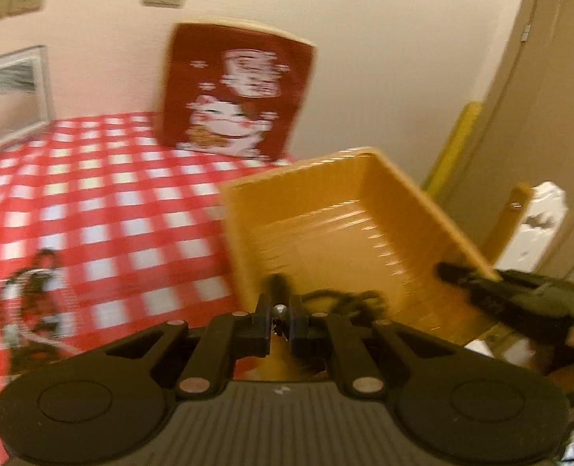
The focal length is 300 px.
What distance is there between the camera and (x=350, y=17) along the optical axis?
637mm

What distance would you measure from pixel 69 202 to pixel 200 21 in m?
0.321

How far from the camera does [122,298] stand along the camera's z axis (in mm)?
248

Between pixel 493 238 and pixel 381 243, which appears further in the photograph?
pixel 493 238

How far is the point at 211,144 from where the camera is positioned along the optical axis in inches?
18.87

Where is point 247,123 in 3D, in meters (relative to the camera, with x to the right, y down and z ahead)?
(-0.066, -0.184, 0.469)

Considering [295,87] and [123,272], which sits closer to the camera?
[123,272]

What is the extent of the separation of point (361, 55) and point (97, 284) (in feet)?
2.866

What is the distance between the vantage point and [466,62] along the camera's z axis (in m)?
0.992

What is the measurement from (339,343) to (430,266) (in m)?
0.249

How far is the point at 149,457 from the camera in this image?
0.036 metres

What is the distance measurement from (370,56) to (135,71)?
66.9 centimetres

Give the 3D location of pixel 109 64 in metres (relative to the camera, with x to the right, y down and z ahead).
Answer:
(-0.360, -0.342, 0.445)

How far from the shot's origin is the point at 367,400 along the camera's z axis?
55 mm

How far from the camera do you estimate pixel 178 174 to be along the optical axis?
42.0 cm

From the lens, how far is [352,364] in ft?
0.224

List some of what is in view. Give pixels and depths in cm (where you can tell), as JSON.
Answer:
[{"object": "dark cord", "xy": [341, 298]}, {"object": "yellow ribbed tray", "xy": [328, 224], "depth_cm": 38.1}, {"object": "small silvery bead", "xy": [278, 310]}]
